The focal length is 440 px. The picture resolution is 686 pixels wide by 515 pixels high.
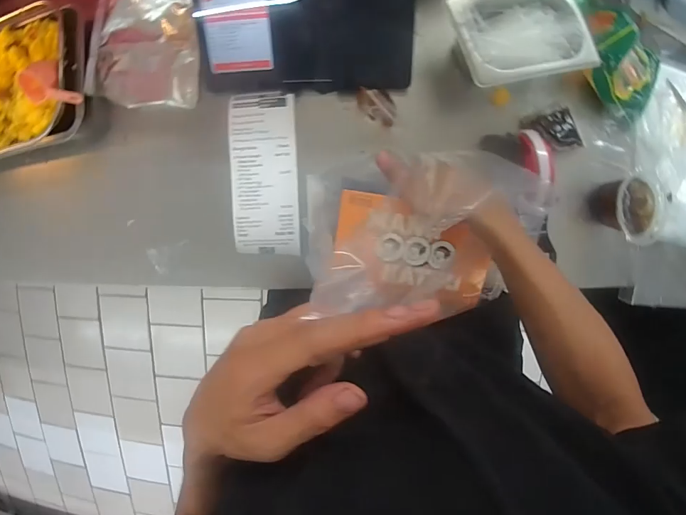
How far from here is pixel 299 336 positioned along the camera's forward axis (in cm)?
20.9

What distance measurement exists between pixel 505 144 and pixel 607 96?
18.3 centimetres

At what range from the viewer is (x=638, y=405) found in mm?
292

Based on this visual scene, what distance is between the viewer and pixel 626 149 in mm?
513

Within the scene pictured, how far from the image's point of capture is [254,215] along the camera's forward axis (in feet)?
1.716

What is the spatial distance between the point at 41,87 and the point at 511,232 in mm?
555

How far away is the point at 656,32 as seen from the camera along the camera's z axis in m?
0.510

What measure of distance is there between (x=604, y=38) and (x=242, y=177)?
494mm

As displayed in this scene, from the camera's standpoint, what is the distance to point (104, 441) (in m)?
1.433

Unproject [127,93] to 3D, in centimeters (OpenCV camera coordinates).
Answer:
(-28.4, -22.5, 50.9)

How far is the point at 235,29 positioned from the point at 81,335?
1.236 m

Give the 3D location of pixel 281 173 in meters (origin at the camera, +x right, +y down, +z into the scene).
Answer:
(-0.072, -0.100, 0.512)

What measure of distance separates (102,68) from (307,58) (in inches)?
11.35

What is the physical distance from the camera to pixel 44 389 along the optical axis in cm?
135.7

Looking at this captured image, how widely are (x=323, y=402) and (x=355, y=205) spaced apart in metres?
0.278

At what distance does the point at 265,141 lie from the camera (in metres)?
0.504

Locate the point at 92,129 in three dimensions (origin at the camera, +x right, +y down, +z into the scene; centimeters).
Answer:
(-35.3, -18.8, 53.3)

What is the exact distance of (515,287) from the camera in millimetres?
363
